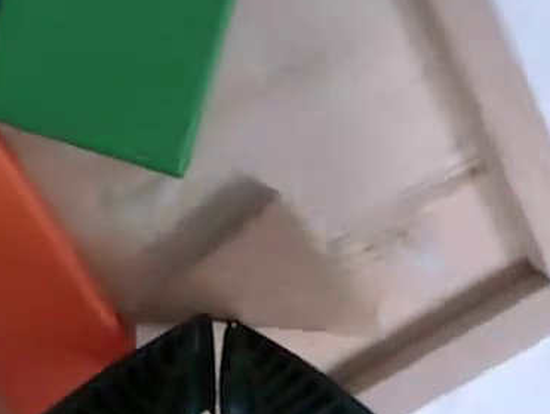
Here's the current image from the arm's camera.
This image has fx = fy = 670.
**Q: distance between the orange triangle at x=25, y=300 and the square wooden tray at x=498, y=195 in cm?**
Around 9.0 cm

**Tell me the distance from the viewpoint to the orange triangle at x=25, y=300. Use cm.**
Around 11.4 cm

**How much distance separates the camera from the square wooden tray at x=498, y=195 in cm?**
Around 13.1 cm

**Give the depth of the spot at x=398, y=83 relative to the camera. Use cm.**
Around 12.5 cm

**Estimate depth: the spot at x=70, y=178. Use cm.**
Around 11.7 cm

